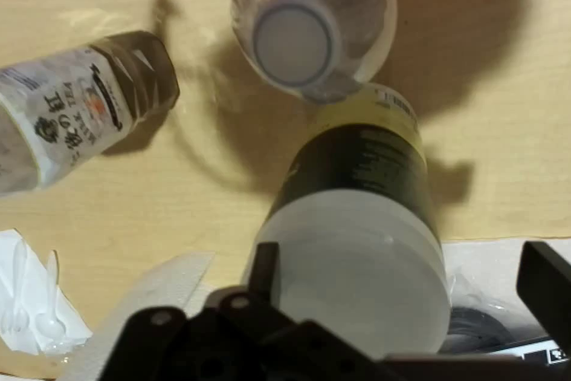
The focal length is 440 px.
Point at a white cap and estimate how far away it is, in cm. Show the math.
Position in the image: (296, 36)
Edge pixels: (253, 48), (340, 38)
Size in the image = √((340 − 253)² + (48 − 38)²) = 88 px
Actual size ≈ 2.7 cm
Depth = focal length × actual size / size in the image = 440 × 2.7 / 88 = 13.5 cm
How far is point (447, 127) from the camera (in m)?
0.345
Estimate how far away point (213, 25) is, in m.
0.329
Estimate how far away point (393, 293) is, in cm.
15.0
